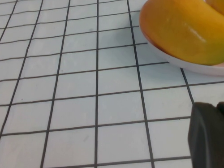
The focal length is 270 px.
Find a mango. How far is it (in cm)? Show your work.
Pixel: (188, 26)
Opposite edges: (172, 56), (207, 3)
Apparent size = √((207 - 172)² + (56 - 3)²) = 64 px
Physical size ≈ 6.7 cm
Depth = focal length · physical size / apparent size = 270 · 6.7 / 64 = 28.3 cm
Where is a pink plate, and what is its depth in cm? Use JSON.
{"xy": [208, 68], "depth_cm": 28.0}
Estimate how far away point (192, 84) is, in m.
0.292
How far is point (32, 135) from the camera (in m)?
0.276
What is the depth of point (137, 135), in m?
0.257
